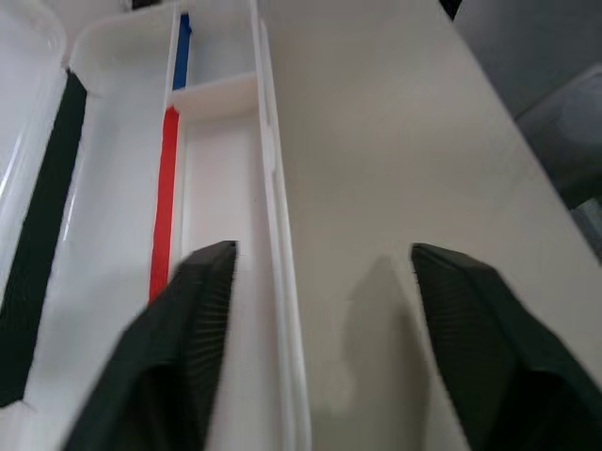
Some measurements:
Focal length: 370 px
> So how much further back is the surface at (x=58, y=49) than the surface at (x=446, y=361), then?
2.2 inches.
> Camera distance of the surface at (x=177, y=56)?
6.2 inches.
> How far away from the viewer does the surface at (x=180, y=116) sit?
5.8 inches.
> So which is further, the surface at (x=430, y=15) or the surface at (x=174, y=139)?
The surface at (x=430, y=15).
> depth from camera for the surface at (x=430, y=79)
5.8 inches.
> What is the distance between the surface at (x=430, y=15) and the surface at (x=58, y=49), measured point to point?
6.3 inches.
